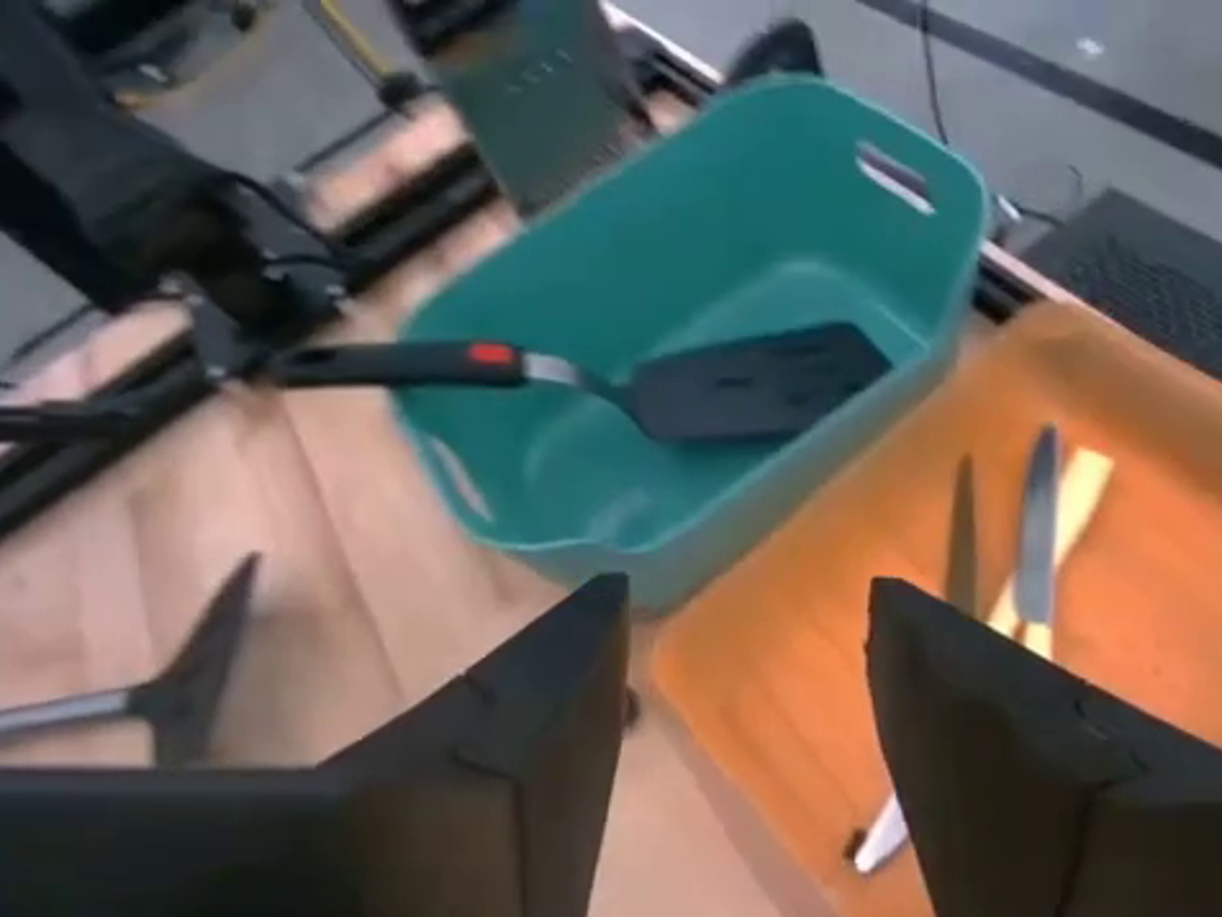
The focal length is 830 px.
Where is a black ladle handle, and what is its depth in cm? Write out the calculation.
Pixel: (442, 360)
Endpoints: (270, 364), (524, 364)
Size in pixels = 524 - 270 = 254 px
True size ≈ 11.9 cm
Depth = focal length * true size / size in pixels = 830 * 11.9 / 254 = 38.9 cm
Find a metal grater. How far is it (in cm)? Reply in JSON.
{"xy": [527, 65], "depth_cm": 49.6}
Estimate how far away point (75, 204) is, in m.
0.521
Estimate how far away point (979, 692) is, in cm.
7.4
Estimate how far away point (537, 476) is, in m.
0.495
